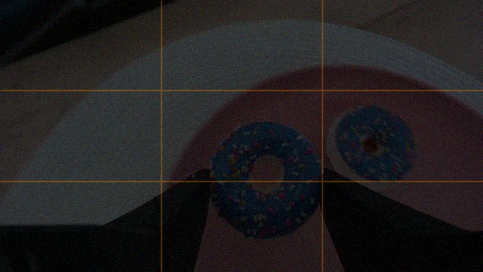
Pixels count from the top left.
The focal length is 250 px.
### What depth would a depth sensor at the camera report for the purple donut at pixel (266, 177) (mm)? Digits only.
100

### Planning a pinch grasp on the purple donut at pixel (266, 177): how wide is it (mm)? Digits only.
42

